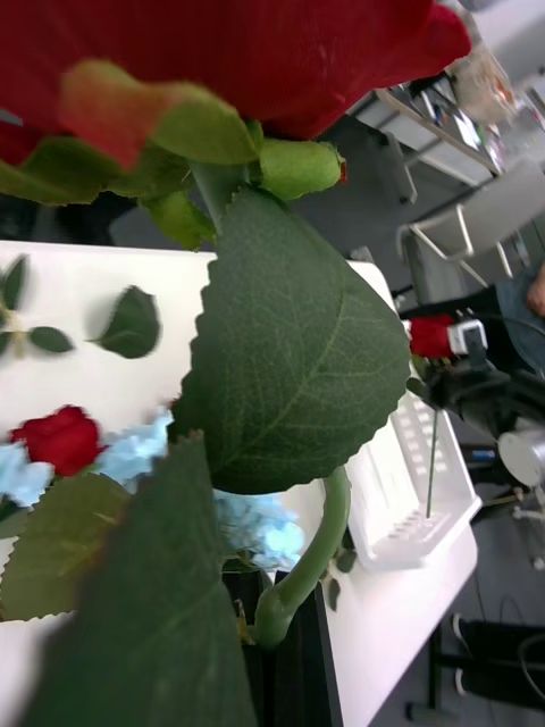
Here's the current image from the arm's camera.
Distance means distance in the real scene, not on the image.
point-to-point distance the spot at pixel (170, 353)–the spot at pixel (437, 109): 2.07 meters.
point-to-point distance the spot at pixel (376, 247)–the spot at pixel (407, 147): 1.42 meters.
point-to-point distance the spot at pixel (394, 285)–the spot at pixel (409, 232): 0.71 meters.
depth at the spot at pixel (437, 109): 2.03 meters.
